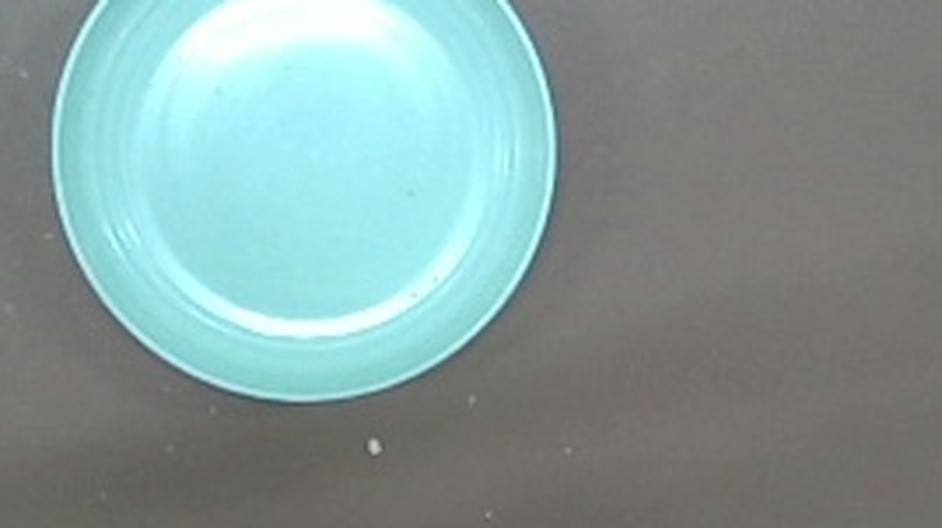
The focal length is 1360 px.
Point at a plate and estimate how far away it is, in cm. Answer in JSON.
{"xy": [306, 141], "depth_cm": 55.4}
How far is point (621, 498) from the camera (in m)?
0.589
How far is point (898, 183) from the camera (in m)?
0.575
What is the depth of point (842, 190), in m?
0.574
